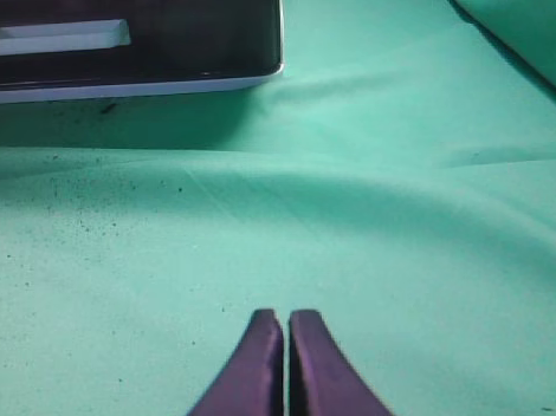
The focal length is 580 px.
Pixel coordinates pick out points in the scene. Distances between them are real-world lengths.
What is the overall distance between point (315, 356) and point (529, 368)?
0.211m

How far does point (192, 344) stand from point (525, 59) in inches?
13.43

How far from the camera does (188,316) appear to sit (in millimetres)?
302

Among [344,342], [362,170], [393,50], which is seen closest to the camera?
[344,342]

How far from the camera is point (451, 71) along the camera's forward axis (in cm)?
45.9

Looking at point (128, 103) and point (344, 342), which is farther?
point (128, 103)

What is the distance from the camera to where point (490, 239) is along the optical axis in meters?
0.324

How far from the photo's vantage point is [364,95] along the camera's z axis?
0.443 metres

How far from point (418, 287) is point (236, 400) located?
9.33 inches

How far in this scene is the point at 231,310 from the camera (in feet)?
0.994

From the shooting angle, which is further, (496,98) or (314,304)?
(496,98)

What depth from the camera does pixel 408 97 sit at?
1.431 ft

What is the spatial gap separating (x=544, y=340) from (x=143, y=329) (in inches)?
7.67

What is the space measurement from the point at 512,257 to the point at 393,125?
135 millimetres

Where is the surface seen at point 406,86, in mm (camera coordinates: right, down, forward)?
(100, -94, 447)

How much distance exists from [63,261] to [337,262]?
0.155 m

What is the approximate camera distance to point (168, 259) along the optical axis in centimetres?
33.0

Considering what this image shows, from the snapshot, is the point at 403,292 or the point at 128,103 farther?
the point at 128,103

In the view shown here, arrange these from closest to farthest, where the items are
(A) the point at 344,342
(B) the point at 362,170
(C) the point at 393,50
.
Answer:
(A) the point at 344,342 < (B) the point at 362,170 < (C) the point at 393,50

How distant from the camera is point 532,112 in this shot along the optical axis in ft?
1.353

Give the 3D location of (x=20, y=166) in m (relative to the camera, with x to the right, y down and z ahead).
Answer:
(-0.174, -0.029, 0.396)

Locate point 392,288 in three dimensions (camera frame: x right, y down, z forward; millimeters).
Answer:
(60, 42, 306)

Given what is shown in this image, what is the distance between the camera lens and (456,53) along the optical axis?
0.480m
